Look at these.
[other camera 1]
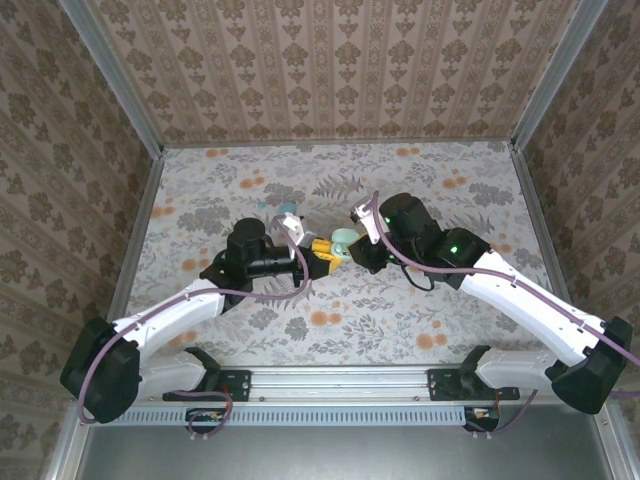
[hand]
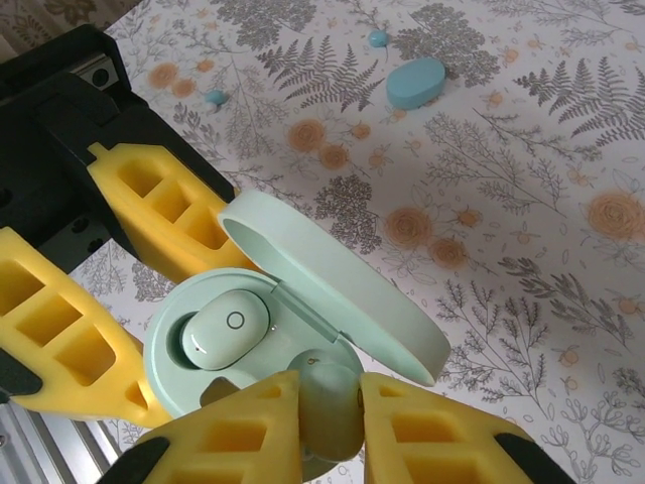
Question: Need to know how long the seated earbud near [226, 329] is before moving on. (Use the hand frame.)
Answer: approx. 2.1 cm

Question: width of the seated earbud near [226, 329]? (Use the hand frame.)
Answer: approx. 1.5 cm

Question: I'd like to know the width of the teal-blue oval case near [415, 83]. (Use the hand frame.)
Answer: approx. 6.3 cm

